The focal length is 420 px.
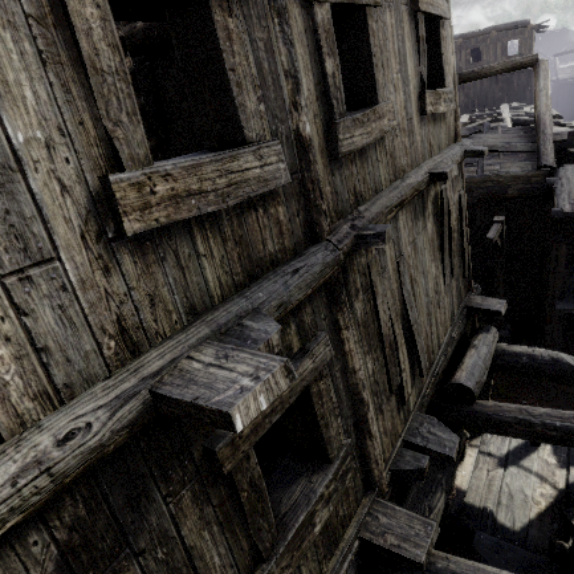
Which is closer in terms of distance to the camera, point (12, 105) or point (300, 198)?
point (12, 105)

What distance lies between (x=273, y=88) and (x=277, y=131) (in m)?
0.30

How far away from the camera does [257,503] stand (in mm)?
3022

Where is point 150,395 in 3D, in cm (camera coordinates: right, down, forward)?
(-65, 51, 215)

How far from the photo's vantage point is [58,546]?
2003mm

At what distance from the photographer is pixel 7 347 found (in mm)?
1780

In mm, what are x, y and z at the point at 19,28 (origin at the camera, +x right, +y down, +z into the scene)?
(-1078, -1053, 1729)

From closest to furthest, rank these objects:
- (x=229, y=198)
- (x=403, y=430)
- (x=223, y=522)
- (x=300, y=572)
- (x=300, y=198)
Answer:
(x=229, y=198)
(x=223, y=522)
(x=300, y=198)
(x=300, y=572)
(x=403, y=430)

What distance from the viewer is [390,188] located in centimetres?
450

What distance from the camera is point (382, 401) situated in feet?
15.2

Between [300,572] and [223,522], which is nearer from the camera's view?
[223,522]

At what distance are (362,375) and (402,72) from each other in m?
3.45

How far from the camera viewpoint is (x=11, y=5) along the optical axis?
1.70m

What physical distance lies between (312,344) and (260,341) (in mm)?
1091

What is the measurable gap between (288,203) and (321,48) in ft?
4.43

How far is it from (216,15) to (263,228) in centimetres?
135

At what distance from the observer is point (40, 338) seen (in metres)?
1.87

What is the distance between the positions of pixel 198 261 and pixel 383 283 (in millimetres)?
2426

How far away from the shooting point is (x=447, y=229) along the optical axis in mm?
6152

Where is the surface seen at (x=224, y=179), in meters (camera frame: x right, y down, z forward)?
(-0.37, -0.65, 2.53)

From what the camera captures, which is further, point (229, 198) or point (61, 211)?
point (229, 198)

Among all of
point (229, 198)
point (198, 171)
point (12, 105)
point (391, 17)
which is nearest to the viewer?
point (12, 105)

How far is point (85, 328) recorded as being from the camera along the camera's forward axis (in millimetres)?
2021
